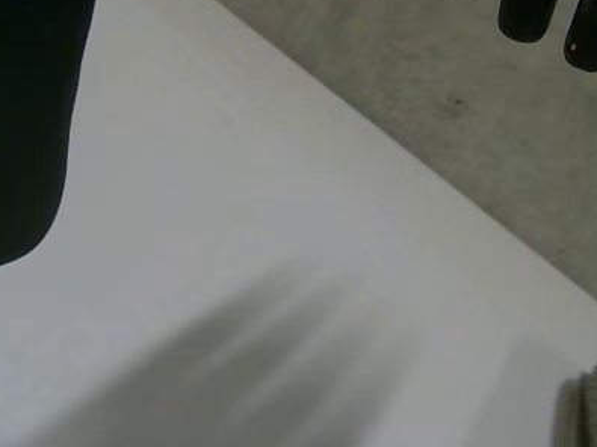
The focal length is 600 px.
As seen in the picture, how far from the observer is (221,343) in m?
0.276

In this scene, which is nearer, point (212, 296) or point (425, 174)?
point (212, 296)

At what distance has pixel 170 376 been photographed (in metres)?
0.247

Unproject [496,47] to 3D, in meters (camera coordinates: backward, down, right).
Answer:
(-0.603, -0.184, 0.207)

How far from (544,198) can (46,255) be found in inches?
20.22

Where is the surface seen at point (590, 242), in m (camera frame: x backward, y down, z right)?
(-0.607, 0.020, 0.308)

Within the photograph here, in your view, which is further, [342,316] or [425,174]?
[425,174]

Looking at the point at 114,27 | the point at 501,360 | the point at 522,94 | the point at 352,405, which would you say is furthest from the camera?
the point at 522,94

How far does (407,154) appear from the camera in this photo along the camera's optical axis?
0.655 metres

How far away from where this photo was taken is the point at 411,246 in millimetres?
464

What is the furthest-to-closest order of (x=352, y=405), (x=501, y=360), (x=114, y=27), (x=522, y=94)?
(x=522, y=94) > (x=114, y=27) > (x=501, y=360) > (x=352, y=405)

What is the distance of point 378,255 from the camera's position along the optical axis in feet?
1.383

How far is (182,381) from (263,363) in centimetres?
4.4

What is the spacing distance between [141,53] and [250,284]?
0.818 feet

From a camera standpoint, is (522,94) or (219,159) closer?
(219,159)

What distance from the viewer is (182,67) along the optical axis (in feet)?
1.642

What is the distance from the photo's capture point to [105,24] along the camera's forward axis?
48.5 cm

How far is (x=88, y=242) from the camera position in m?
0.283

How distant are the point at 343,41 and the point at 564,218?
1.033ft

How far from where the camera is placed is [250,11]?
724 millimetres

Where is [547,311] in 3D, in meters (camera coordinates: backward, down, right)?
(-0.509, 0.078, 0.219)

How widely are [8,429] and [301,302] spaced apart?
0.163 m

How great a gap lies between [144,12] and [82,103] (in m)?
0.211
